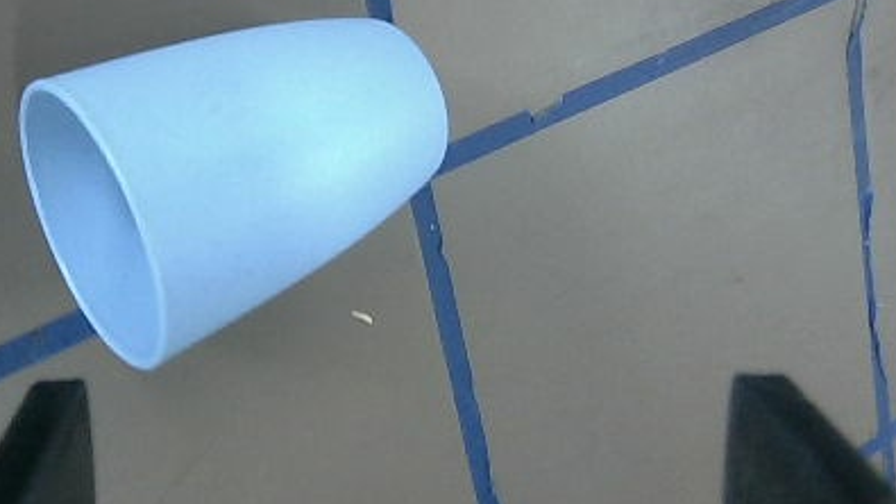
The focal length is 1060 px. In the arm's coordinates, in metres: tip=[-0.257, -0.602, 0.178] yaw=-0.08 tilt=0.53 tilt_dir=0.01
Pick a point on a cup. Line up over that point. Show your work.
Cup: at (205, 169)
Where the gripper would land: (171, 252)
Offset right in the image: about 0.012 m
Offset up in the image: about 0.018 m
Image right, in the arm's axes = (cos(yaw), sin(yaw)) = (cos(-0.08), sin(-0.08)) = (0.997, -0.080)
Image up, in the arm's axes = (-sin(yaw), cos(yaw)) = (0.080, 0.997)
Move = offset right * image right + offset up * image up = 0.012 * (0.997, -0.080) + 0.018 * (0.080, 0.997) = (0.013, 0.017) m
Goal = tip + move = (-0.257, -0.602) + (0.013, 0.017) = (-0.244, -0.585) m
Distance to move = sqrt(0.013^2 + 0.017^2) = 0.021 m
Lined up already (within 0.02 m)? 0.021 >= 0.02, so no
